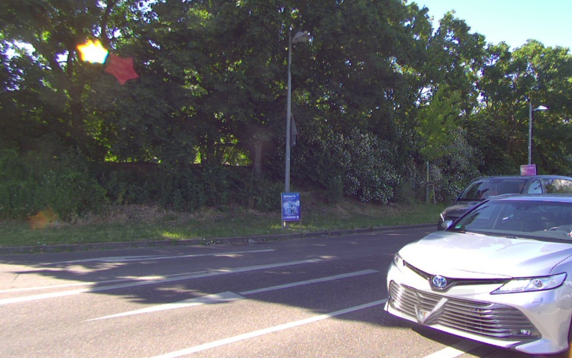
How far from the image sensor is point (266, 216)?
1546cm

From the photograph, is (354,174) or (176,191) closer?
(176,191)

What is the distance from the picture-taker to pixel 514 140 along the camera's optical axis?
98.8 feet

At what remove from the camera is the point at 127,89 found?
11.9 meters

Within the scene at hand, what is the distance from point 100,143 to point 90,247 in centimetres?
869

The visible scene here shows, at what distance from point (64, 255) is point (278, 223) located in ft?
23.0

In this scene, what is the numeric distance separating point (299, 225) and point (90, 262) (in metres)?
6.95

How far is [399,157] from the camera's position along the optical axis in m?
22.5

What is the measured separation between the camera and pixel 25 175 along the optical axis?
1276cm

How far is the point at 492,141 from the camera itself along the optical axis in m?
29.9

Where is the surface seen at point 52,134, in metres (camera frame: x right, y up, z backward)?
(-7.87, 1.42, -14.29)

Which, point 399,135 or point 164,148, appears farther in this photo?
point 399,135

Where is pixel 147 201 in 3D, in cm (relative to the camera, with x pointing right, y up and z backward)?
(-474, -75, -1442)

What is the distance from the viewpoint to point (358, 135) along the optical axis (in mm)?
23225

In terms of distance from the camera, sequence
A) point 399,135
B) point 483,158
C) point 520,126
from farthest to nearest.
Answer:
1. point 520,126
2. point 483,158
3. point 399,135

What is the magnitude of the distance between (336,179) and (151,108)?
29.1 feet

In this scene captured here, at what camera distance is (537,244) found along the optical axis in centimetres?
401

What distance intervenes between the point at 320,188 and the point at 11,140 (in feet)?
39.9

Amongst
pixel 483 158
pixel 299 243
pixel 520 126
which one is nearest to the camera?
pixel 299 243

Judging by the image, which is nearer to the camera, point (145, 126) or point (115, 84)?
point (115, 84)

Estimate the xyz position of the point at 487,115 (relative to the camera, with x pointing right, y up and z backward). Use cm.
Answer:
(1479, 447, -3035)

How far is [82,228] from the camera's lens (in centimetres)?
1163

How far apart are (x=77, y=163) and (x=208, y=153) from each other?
6448 millimetres
